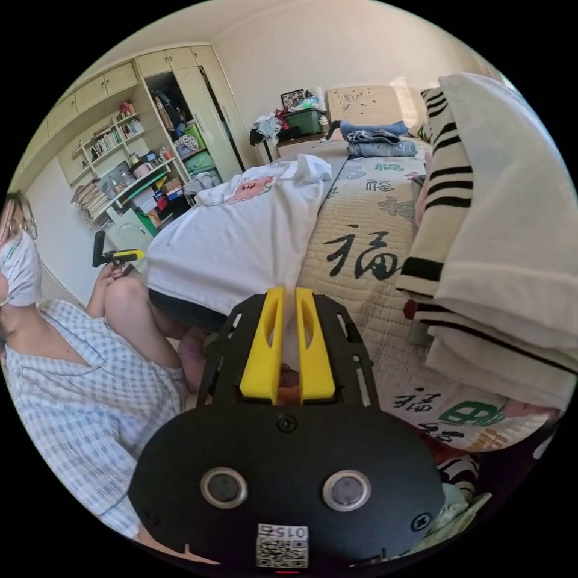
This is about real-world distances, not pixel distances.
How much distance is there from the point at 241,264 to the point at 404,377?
0.306m

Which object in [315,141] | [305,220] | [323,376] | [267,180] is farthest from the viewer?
[315,141]

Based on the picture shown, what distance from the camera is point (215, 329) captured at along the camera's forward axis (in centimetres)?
26.6

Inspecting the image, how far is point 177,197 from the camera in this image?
189.6cm

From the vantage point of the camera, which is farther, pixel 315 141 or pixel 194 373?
pixel 315 141

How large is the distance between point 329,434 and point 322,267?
22.2cm

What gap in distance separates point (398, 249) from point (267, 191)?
0.411 m

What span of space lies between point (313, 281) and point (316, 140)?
2169 mm

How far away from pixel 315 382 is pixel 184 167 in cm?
291.2

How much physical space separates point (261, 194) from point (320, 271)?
36.8 centimetres

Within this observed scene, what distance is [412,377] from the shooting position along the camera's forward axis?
0.170m

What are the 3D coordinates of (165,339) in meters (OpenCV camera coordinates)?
(-0.524, 0.194, 0.584)

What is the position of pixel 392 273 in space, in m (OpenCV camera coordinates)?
(0.136, -0.027, 0.202)

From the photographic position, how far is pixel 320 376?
6.4 cm

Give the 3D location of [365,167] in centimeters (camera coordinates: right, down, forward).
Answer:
(25.6, -43.0, 45.6)

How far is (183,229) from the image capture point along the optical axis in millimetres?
477

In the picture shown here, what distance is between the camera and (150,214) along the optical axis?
1.817 metres

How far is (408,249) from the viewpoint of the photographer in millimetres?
208

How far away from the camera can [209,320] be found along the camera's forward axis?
0.902 feet

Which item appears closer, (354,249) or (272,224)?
(354,249)

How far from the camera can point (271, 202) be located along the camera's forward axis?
396 mm

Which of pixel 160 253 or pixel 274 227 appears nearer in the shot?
pixel 274 227

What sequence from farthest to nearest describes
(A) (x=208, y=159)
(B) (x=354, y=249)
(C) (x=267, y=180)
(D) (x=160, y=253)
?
(A) (x=208, y=159) > (C) (x=267, y=180) > (D) (x=160, y=253) > (B) (x=354, y=249)
